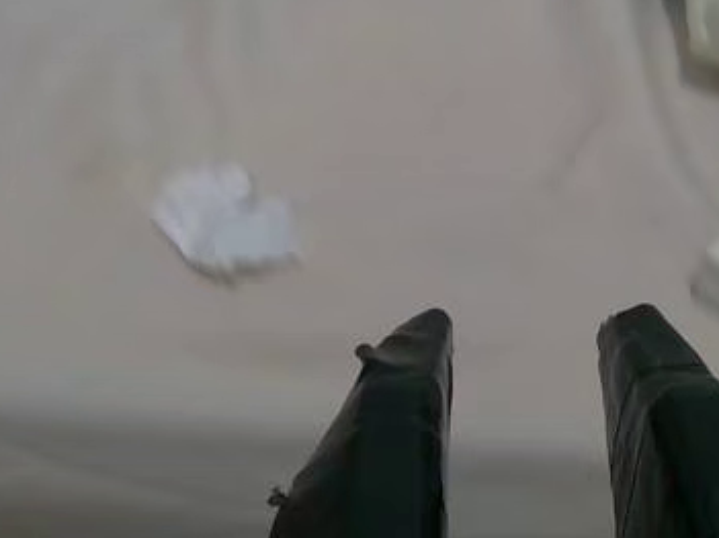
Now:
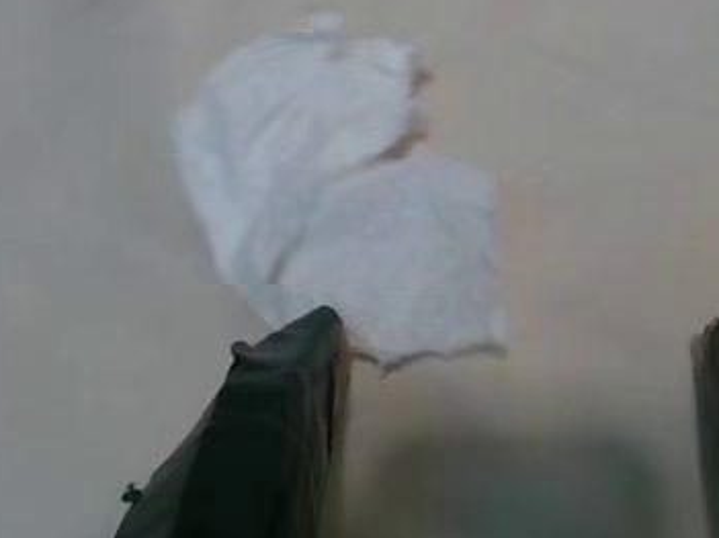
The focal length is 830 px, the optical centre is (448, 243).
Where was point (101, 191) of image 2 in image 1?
[149, 260]
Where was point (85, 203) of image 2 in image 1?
[144, 265]
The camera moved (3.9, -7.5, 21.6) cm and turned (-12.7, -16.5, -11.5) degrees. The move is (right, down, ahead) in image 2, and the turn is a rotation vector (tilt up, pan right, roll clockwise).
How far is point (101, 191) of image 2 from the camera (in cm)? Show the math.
Match in image 1: (149, 260)
Lens distortion: small
Corrected for the turn = (149, 260) rotated by (12.7, 16.5, 11.5) degrees = (416, 43)
Disparity in x = 416 - 101 = 315 px
Pixels from centre = 416 - 448 = -32 px
Depth = (focal length * move right - pixels from centre * move ahead) / disparity = (830 * 3.9 - (-32) * 21.6) / 315 = (3237 - (-691.2)) / 315 = 3928.2 / 315 = 12.5 cm
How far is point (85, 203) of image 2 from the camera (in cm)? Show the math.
Match in image 1: (144, 265)
Lens distortion: small
Corrected for the turn = (144, 265) rotated by (12.7, 16.5, 11.5) degrees = (411, 47)
Disparity in x = 411 - 85 = 326 px
Pixels from centre = 411 - 448 = -37 px
Depth = (focal length * move right - pixels from centre * move ahead) / disparity = (830 * 3.9 - (-37) * 21.6) / 326 = (3237 - (-799.2)) / 326 = 4036.2 / 326 = 12.4 cm
